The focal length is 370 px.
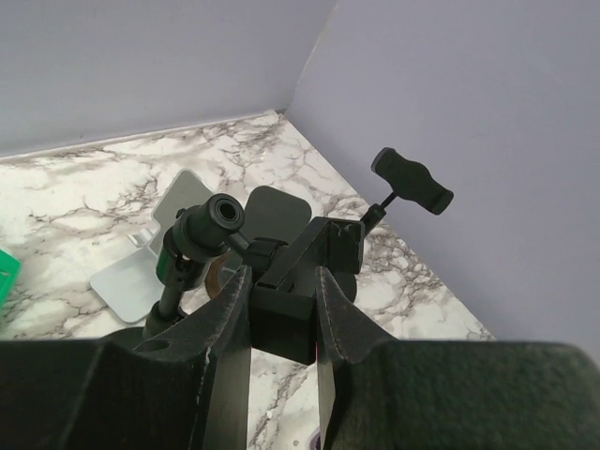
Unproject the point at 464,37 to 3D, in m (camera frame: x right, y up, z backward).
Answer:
(0.222, 0.265, -0.500)

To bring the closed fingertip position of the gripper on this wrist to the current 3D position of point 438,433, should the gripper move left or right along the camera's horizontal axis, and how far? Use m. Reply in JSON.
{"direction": "right", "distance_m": 0.017}

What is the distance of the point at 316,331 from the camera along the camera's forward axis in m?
0.108

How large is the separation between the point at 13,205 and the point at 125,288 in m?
0.150

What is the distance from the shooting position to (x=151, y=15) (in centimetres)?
40.8

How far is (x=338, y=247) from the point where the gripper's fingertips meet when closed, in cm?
4.2

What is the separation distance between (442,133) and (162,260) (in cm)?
50.0

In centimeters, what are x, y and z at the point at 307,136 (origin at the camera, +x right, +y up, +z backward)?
(0.8, 18.7, -73.7)

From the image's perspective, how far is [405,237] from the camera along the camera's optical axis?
0.648 m

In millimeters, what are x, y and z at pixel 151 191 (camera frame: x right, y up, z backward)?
(-195, 49, -470)

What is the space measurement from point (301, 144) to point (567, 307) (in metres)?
0.497

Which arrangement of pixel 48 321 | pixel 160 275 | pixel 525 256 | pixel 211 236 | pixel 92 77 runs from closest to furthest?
1. pixel 211 236
2. pixel 160 275
3. pixel 48 321
4. pixel 92 77
5. pixel 525 256

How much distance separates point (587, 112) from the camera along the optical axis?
0.442 metres

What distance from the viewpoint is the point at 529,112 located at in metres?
0.480

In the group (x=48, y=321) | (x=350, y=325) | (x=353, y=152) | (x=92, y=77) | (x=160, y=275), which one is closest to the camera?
(x=350, y=325)

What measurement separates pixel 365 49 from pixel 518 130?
0.272 meters

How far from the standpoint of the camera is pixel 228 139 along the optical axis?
601mm

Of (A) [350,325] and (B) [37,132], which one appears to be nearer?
(A) [350,325]

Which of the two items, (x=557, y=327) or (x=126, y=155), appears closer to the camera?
(x=126, y=155)

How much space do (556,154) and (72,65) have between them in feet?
1.942

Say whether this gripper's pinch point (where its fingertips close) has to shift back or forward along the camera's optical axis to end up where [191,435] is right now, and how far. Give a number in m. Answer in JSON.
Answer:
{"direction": "back", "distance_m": 0.084}

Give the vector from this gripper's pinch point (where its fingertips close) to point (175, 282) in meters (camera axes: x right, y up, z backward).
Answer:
(-0.060, -0.009, -0.042)

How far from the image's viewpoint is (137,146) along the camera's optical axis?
1.662 ft

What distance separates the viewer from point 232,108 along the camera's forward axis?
63.2 cm

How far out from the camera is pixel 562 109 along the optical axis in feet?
1.495

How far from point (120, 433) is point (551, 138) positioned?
570mm

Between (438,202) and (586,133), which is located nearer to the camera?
(438,202)
